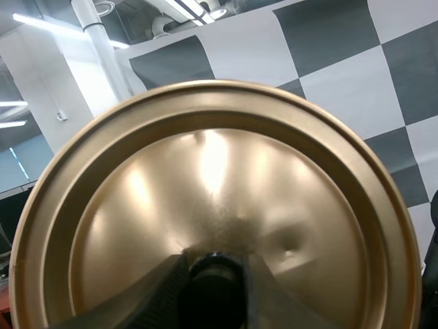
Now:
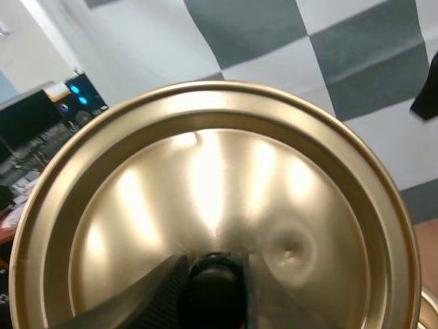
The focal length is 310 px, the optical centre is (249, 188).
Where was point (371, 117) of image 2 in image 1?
hidden
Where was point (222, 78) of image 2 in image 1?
hidden
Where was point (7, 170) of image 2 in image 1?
hidden
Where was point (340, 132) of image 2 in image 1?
moved
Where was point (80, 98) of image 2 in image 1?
hidden
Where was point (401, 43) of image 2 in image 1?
[399, 164]
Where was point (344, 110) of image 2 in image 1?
hidden
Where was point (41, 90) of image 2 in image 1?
hidden
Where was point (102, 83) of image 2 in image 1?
hidden
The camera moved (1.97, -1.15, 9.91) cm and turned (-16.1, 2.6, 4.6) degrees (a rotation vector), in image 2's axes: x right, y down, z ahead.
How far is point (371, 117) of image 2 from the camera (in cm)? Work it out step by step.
Match in image 1: hidden, so can't triangulate
Depth by eye: about 52.8 cm
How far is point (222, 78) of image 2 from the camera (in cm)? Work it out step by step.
Match in image 1: hidden, so can't triangulate
Depth by eye: about 52.7 cm
